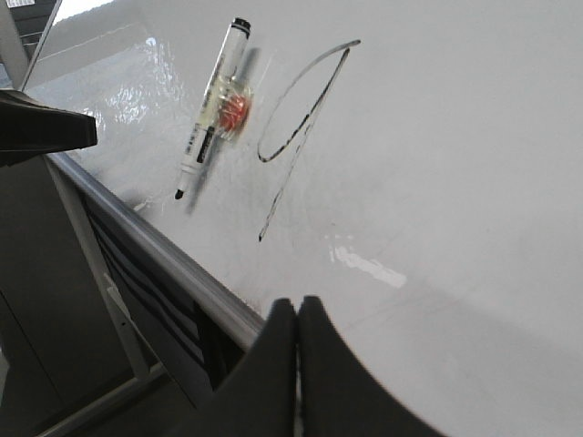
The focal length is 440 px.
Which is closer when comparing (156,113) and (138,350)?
(156,113)

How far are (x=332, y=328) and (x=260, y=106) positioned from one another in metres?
0.254

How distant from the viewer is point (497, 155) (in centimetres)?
19.8

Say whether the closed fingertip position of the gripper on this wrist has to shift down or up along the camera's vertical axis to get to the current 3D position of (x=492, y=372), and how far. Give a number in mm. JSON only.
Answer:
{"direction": "down", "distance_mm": 33}

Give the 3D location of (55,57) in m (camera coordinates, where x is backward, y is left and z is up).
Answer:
(-0.721, 0.385, 0.242)

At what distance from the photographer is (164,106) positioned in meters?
0.429

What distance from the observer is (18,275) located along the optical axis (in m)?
1.030

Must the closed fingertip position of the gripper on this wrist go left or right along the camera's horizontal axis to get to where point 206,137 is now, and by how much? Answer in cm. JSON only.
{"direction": "left", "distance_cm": 6.7}

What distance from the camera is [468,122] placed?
0.212m

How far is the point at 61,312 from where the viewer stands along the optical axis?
1.110 meters

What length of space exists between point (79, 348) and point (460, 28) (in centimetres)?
122.6

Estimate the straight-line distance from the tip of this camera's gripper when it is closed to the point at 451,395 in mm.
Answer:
104

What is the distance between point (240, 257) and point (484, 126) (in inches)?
6.60

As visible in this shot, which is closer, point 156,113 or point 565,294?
point 565,294

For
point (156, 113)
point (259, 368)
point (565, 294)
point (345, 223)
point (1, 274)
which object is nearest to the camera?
point (259, 368)

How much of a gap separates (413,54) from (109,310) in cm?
108.7

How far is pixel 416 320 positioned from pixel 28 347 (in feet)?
3.872

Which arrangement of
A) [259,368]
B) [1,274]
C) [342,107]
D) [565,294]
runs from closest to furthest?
[259,368]
[565,294]
[342,107]
[1,274]

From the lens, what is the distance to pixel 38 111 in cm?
30.6

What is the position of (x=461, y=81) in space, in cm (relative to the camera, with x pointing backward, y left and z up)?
(-22.0, -8.1, 6.2)

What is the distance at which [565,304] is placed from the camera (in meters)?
0.168

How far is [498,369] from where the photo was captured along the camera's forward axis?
6.95 inches

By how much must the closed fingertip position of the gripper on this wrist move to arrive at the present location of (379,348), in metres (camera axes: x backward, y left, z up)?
(-0.095, -0.039, -0.034)

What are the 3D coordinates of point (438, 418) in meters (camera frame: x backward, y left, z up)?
(-0.186, -0.059, -0.087)

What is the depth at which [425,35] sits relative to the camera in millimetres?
241

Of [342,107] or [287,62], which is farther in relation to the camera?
[287,62]

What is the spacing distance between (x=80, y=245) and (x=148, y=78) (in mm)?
717
